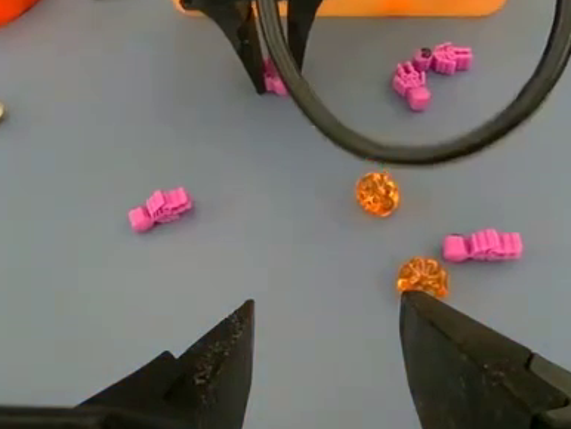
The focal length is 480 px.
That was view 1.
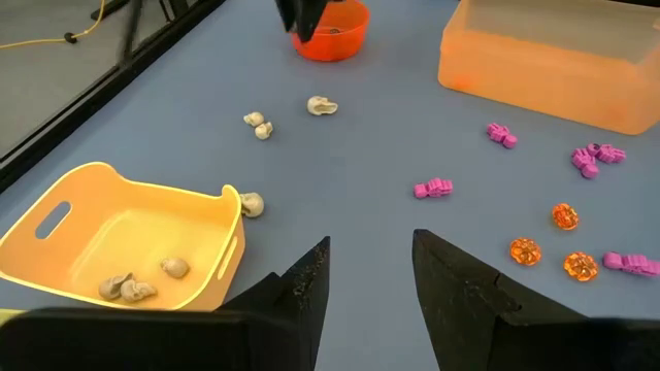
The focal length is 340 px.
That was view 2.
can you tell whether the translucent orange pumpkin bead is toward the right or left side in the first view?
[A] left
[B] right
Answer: B
